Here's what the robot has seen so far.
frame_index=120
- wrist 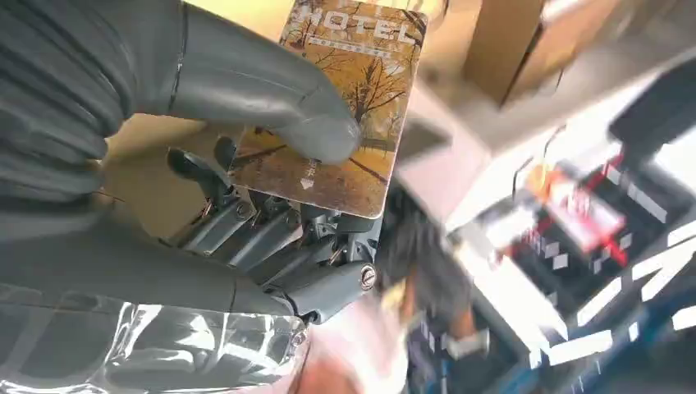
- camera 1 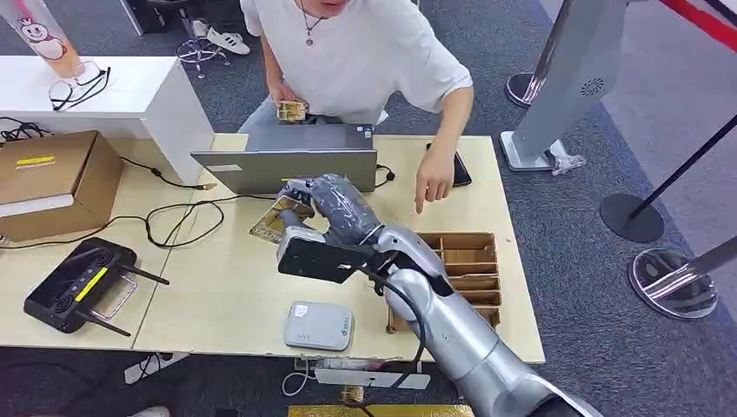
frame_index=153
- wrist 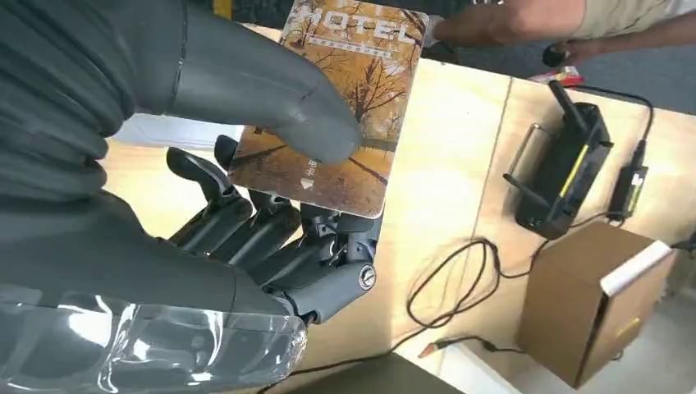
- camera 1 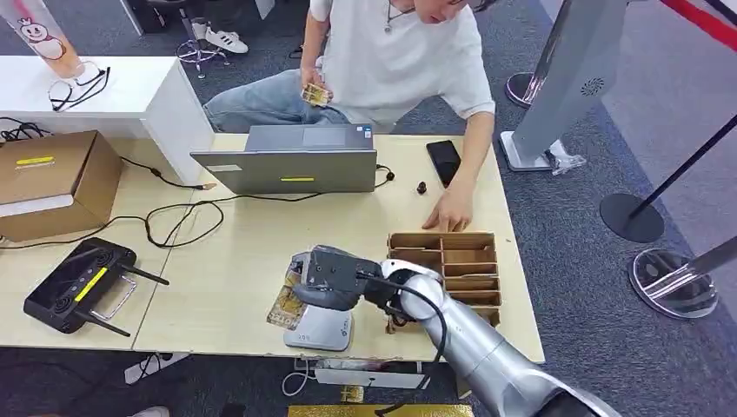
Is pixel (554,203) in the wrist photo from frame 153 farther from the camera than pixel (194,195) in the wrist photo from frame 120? yes
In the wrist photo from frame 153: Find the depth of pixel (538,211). around 486 mm
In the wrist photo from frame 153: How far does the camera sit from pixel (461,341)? around 578 mm
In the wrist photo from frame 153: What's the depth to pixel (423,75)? around 359 mm
